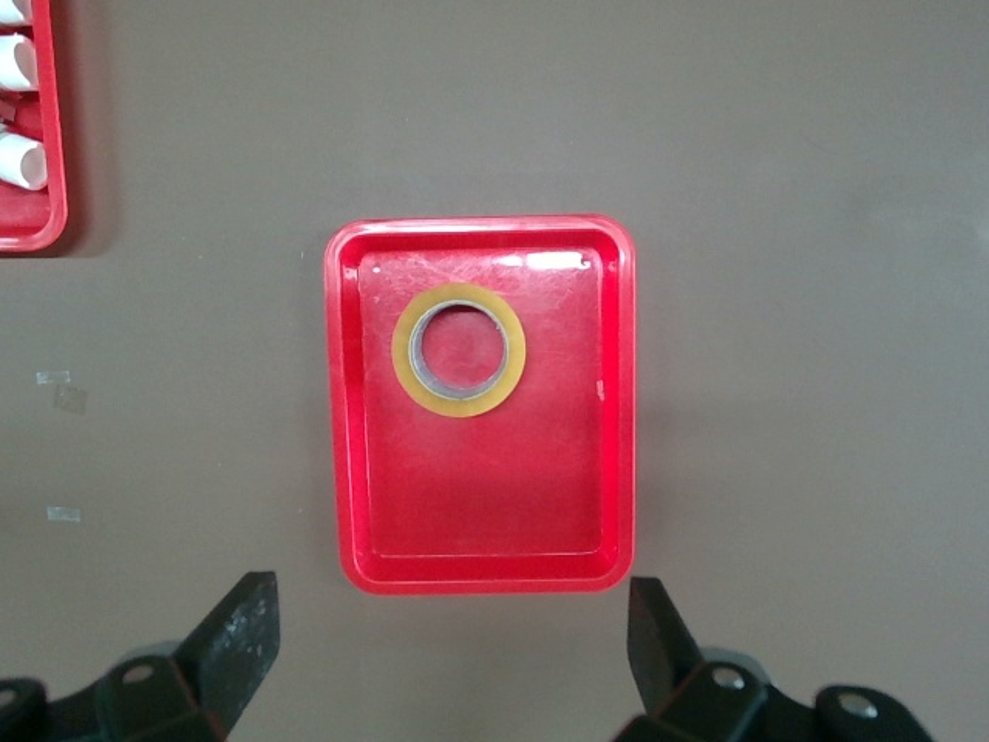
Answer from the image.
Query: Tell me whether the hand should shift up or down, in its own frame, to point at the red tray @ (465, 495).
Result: down
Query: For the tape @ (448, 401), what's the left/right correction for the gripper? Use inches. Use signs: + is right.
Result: -1.1
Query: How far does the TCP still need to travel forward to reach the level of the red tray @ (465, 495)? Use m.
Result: 0.390
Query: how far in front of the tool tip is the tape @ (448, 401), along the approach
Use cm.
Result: 33.9
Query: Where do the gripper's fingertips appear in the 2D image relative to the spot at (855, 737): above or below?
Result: above
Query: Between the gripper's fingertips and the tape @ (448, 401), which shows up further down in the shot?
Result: the gripper's fingertips
